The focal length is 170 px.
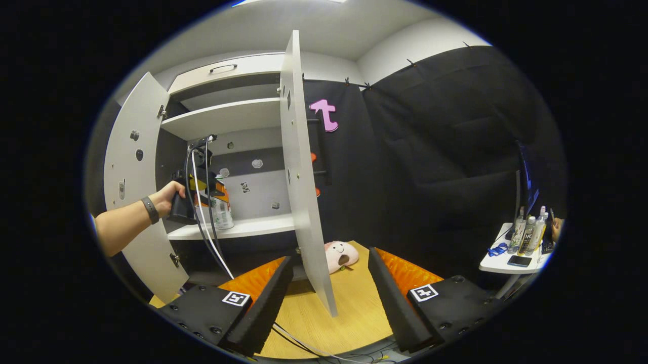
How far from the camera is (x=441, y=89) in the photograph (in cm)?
54.4

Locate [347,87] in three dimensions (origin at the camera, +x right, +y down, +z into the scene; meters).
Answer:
(0.186, -0.914, 1.077)

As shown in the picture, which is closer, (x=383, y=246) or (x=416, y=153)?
(x=416, y=153)

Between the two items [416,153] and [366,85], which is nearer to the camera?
[416,153]

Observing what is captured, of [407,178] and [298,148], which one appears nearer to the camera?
[298,148]

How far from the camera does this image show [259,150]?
0.717m

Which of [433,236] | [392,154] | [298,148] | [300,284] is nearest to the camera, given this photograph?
[298,148]

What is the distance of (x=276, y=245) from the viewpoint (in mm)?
760

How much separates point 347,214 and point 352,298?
61.6 cm

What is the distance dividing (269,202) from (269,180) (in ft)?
0.389

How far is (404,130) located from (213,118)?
1.009 m

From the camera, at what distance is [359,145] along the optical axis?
3.489ft

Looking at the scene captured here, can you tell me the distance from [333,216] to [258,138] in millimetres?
696

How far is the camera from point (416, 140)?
814mm

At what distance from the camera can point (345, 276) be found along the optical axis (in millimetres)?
726

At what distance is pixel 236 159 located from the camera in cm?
68.1

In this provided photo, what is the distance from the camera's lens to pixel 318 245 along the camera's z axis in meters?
0.217

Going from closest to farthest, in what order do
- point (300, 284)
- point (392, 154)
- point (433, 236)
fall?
point (300, 284) < point (433, 236) < point (392, 154)

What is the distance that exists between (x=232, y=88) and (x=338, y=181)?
0.845 m

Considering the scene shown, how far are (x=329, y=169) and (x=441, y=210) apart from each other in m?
0.739

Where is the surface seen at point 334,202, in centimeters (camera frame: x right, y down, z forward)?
(6.6, 11.8, 103.1)

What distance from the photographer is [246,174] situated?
2.301ft

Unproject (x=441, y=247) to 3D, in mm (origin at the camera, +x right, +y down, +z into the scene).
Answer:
(701, 422, 720)
